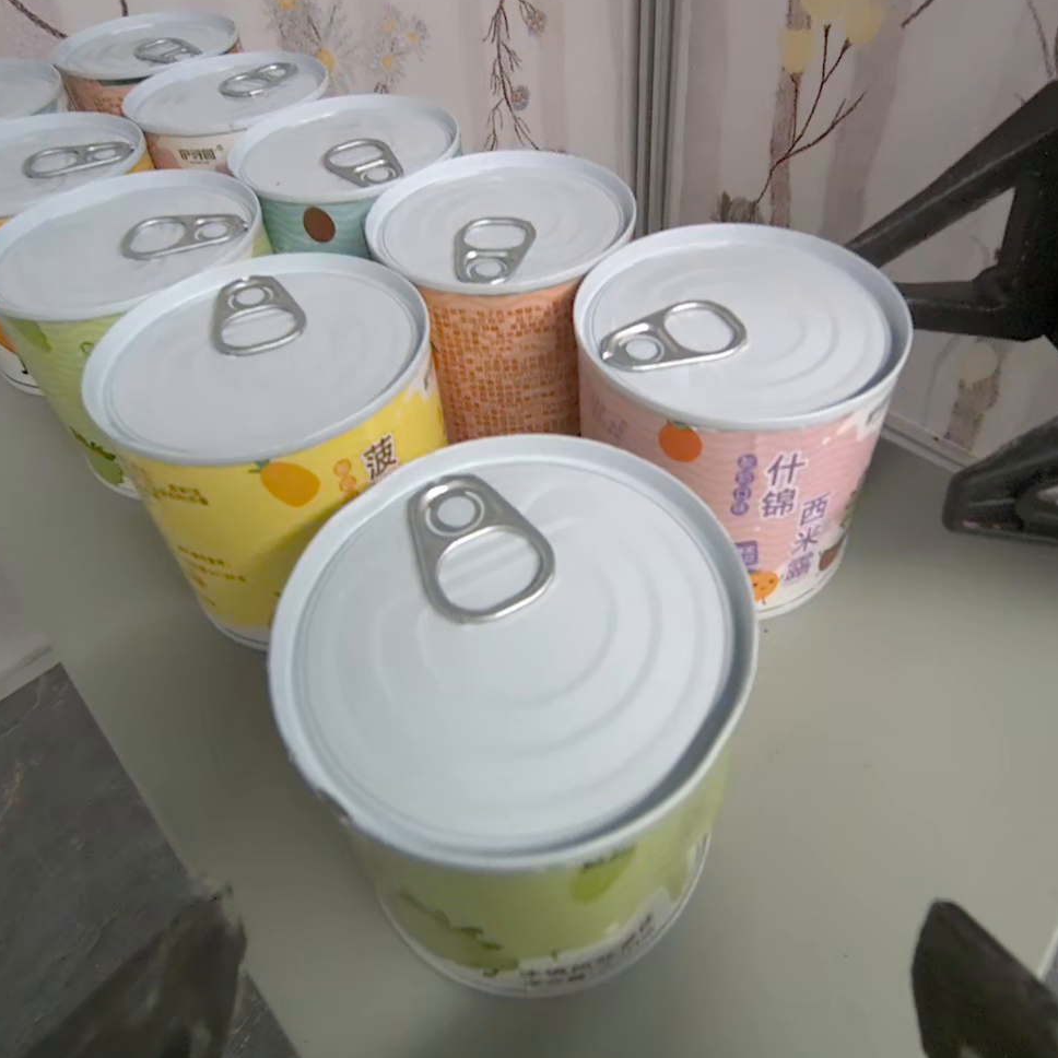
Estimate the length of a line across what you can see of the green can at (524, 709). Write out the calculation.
Actual span ≈ 6.7 cm
Endpoints: (343, 821), (743, 576)
Span in the image = √((743 − 343)² + (821 − 576)²) = 469 px
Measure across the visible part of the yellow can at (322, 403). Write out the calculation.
Actual span ≈ 6.8 cm
Endpoints: (148, 508), (428, 340)
Span in the image = √((428 − 148)² + (508 − 340)²) = 327 px
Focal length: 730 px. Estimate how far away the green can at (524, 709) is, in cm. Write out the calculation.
Depth = focal length × actual span / span in the image = 730 × 6.7 / 469 = 10.4 cm
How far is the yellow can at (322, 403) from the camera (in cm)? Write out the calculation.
Depth = focal length × actual span / span in the image = 730 × 6.8 / 327 = 15.2 cm
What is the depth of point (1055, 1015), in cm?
7.2
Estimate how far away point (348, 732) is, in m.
0.103
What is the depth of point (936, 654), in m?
0.177
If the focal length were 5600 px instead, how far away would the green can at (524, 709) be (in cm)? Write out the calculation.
Depth = focal length × actual span / span in the image = 5600 × 6.7 / 469 = 80.0 cm
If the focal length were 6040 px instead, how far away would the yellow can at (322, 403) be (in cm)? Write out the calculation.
Depth = focal length × actual span / span in the image = 6040 × 6.8 / 327 = 125.6 cm
